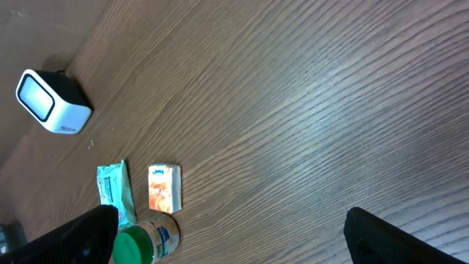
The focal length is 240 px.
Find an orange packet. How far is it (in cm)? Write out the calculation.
Location: (163, 172)
Opposite edges: (164, 163), (165, 211)
Span in the image = sqrt((165 - 164)**2 + (211 - 163)**2) = 48 px
Physical span ~ 7.8 cm
Distance = focal length * physical span / span in the image = 240 * 7.8 / 48 = 39.0 cm
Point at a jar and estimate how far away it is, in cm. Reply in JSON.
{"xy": [147, 241], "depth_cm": 34.4}
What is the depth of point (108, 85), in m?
0.486
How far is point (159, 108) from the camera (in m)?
0.418
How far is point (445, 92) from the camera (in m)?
0.231
